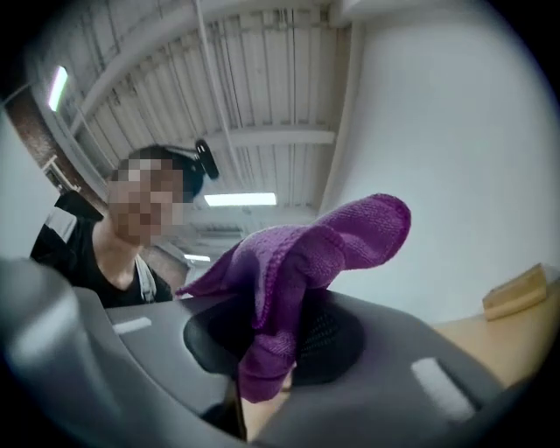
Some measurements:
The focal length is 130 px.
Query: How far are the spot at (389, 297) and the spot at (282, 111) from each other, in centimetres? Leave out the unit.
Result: 215.7
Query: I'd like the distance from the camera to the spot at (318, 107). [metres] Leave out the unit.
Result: 1.265
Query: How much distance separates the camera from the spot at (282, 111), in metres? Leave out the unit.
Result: 1.342
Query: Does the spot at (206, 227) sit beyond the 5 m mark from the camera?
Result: No.
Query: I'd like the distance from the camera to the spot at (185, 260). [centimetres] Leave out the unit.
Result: 461.2
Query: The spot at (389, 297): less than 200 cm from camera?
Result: Yes.
